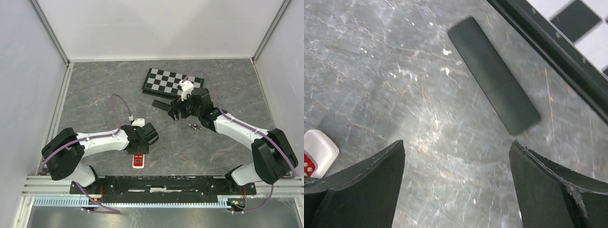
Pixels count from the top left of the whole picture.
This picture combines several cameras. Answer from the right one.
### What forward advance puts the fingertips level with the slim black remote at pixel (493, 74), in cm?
11.4 centimetres

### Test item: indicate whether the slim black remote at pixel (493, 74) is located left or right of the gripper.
right

